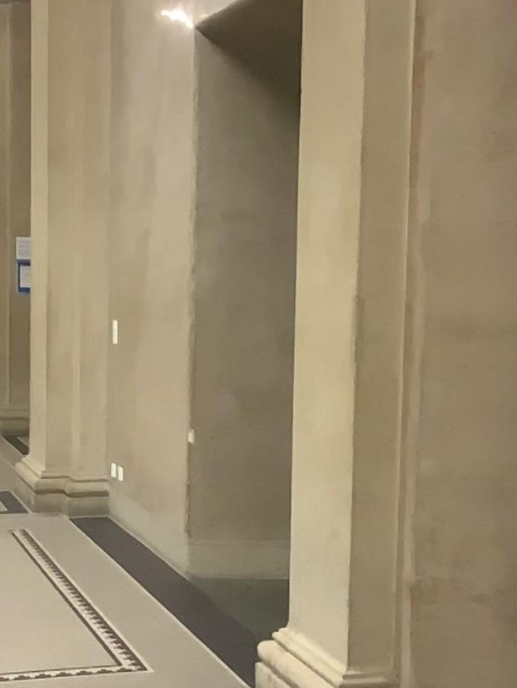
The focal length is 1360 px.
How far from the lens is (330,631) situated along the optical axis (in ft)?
15.2

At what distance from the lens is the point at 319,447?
468cm

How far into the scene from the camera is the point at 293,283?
4861mm

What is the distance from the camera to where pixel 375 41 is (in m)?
4.37

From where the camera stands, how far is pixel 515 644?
444 cm

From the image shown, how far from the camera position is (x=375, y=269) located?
4.41m

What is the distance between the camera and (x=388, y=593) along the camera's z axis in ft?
14.6

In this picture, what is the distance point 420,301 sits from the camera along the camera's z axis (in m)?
4.40
